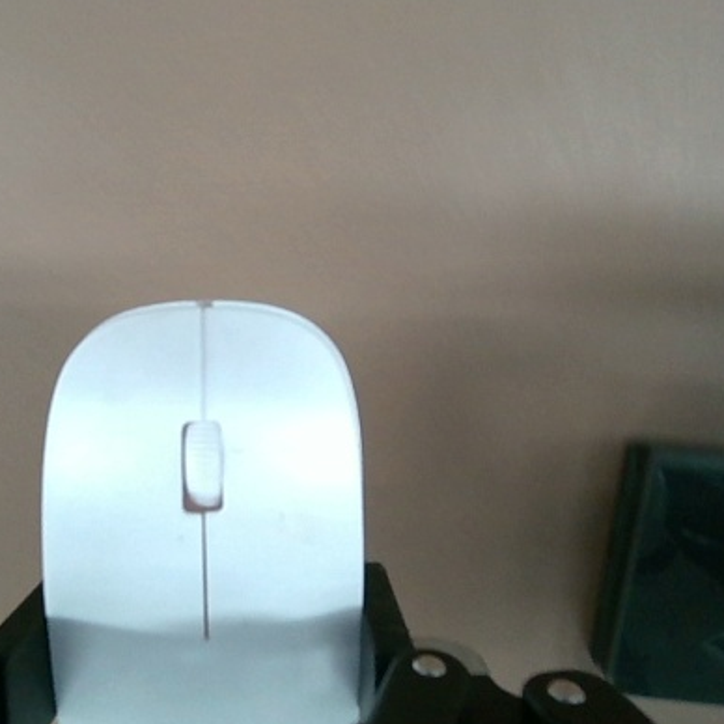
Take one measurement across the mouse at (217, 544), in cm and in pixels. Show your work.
True size: about 5.5 cm
Edges: (43, 544), (362, 544)
Apparent size = 362 - 43 = 319 px
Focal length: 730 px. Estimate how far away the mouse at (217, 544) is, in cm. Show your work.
Depth = focal length * true size / apparent size = 730 * 5.5 / 319 = 12.6 cm
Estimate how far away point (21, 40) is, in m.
0.22
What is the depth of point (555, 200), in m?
0.22
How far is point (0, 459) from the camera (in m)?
0.24
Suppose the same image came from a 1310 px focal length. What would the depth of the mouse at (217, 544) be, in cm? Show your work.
Depth = focal length * true size / apparent size = 1310 * 5.5 / 319 = 22.6 cm
